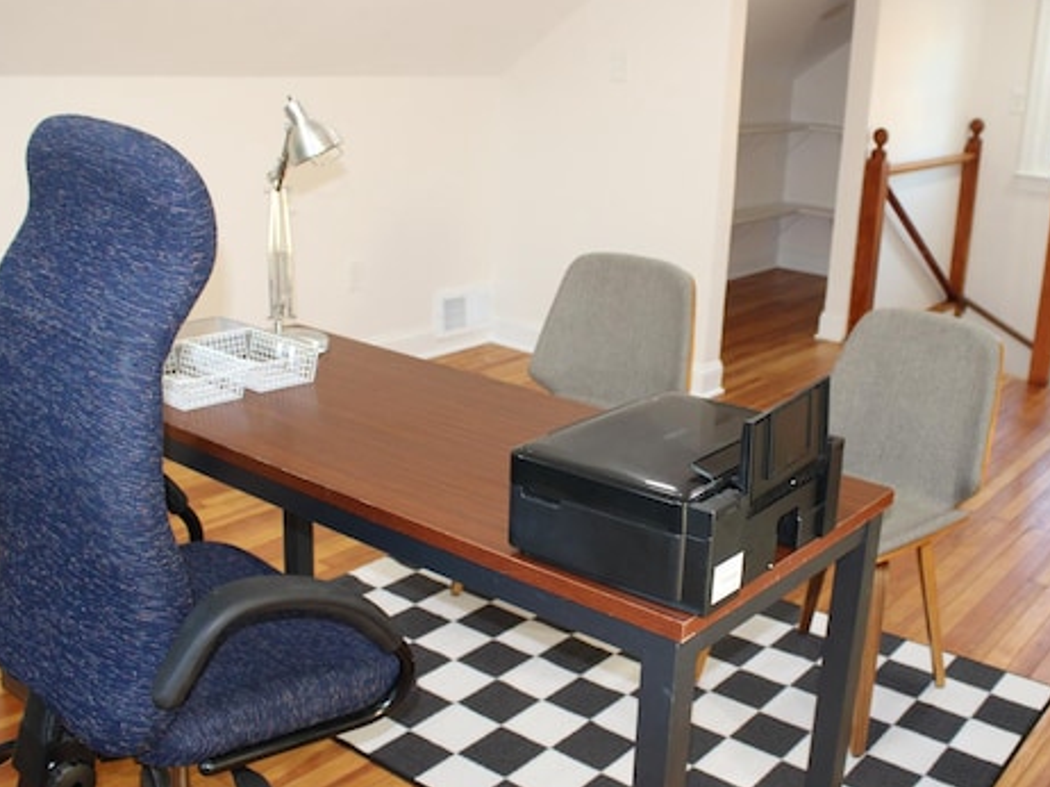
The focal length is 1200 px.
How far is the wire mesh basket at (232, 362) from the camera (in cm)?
243.6
